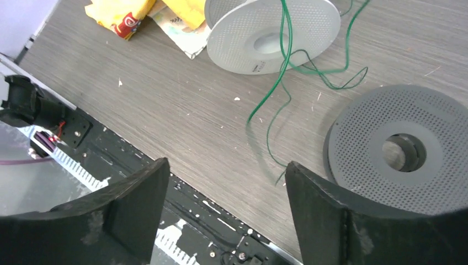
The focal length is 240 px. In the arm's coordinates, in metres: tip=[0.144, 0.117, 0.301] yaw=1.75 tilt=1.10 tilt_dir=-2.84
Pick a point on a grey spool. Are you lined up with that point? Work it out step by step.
Grey spool: at (405, 115)
Spot straight below the gripper: (267, 179)
Error right in the picture ≈ 0.205 m
Error up in the picture ≈ 0.086 m
Picture right, in the arm's axes = (cos(yaw), sin(yaw)) = (cos(1.75), sin(1.75)) = (-0.178, 0.984)
Picture up, in the arm's axes = (-sin(yaw), cos(yaw)) = (-0.984, -0.178)
Move = error right × picture right + error up × picture up = 0.205 × (-0.178, 0.984) + 0.086 × (-0.984, -0.178) = (-0.121, 0.186) m
Goal = tip + move = (0.144, 0.117) + (-0.121, 0.186) = (0.023, 0.303) m
Length of the move = √((-0.121)² + 0.186²) = 0.222 m
Lined up (within 0.02 m)? 0.222 ≥ 0.02, so no
